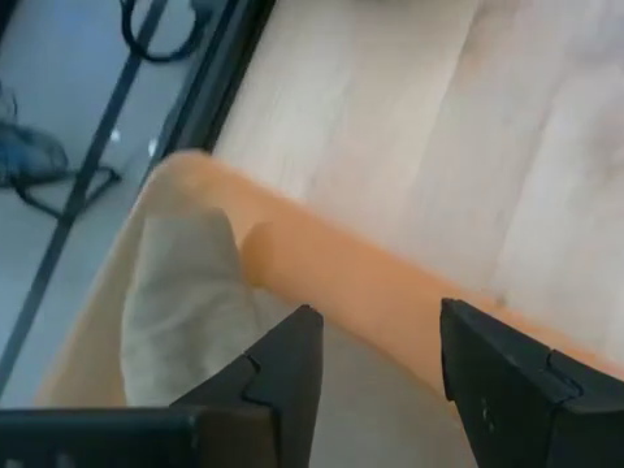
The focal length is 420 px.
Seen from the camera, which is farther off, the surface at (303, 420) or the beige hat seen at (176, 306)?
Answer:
the beige hat seen at (176, 306)
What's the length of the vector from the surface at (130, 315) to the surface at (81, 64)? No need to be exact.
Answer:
about 64 inches
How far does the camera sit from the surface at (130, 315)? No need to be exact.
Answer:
about 7 inches
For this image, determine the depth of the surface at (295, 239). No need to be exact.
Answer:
about 9 inches
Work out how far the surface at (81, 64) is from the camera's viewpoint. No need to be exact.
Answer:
about 59 inches
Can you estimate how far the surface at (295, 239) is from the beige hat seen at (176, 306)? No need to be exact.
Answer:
about 3 inches
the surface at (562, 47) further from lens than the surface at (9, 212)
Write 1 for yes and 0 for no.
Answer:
0
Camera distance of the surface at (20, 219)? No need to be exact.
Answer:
about 56 inches
